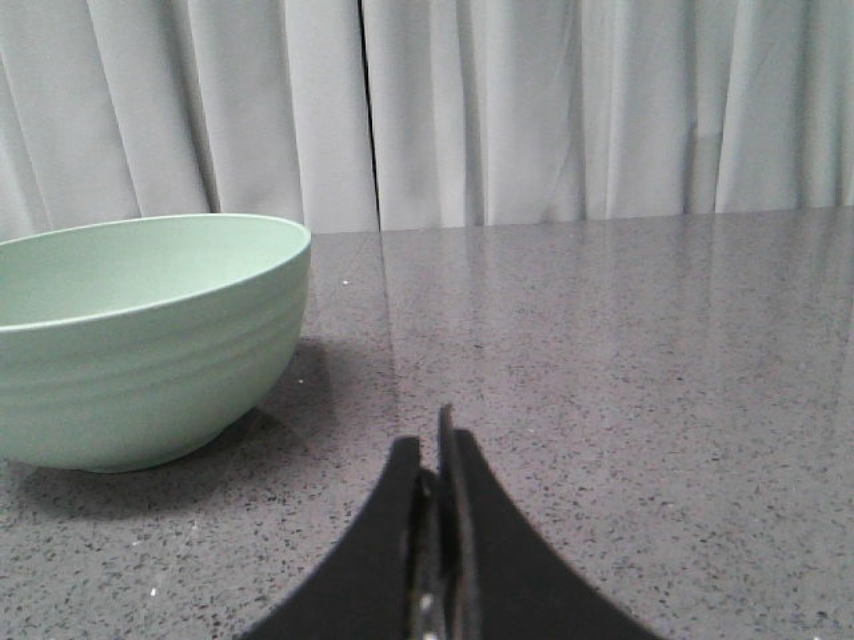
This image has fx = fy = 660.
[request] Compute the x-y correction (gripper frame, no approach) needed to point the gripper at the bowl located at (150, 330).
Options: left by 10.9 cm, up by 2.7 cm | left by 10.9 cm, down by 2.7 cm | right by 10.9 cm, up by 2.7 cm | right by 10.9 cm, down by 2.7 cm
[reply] left by 10.9 cm, down by 2.7 cm
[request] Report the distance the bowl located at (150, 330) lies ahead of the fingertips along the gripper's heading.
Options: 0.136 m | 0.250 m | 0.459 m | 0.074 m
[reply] 0.136 m
